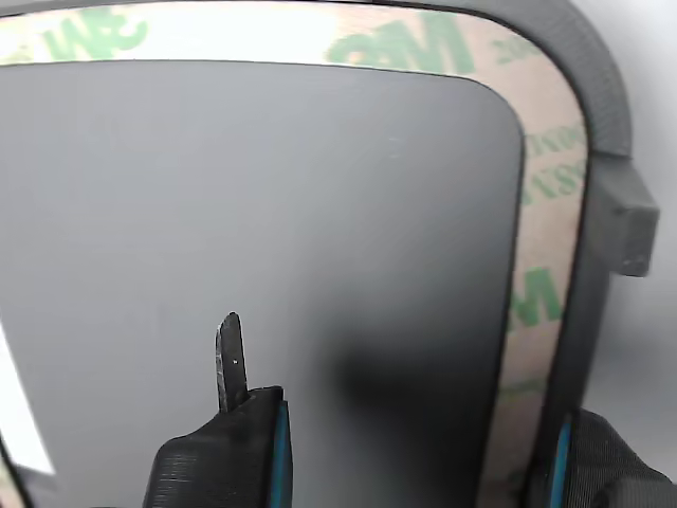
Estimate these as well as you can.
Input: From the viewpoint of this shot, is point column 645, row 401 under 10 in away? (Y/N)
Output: Y
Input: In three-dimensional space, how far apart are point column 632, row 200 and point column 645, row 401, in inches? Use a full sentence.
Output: The estimated distance from point column 645, row 401 to point column 632, row 200 is 4.0 in.
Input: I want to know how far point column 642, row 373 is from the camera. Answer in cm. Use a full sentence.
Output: Point column 642, row 373 sits 17.8 cm from the camera.
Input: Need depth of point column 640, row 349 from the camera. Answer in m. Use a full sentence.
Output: The depth of point column 640, row 349 is 0.174 m.
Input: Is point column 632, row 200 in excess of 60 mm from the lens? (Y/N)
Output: Y
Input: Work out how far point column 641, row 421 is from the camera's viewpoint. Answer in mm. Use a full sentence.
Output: Point column 641, row 421 sits 186 mm from the camera.
